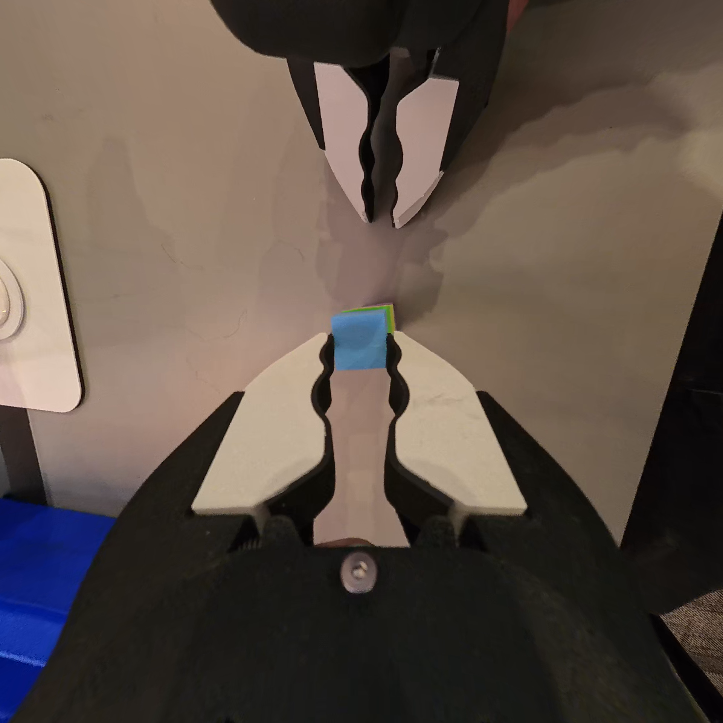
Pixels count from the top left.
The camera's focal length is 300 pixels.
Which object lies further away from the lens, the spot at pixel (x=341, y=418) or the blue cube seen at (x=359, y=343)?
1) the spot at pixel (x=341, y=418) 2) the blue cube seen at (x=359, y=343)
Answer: 1)
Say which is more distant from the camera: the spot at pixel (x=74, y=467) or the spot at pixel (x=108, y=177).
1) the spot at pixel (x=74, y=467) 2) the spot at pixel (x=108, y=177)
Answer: 1)
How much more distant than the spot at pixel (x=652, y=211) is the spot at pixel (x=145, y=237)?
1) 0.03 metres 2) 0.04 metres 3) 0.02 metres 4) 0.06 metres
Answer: 4)
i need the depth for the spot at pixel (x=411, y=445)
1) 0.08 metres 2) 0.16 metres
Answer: 1)
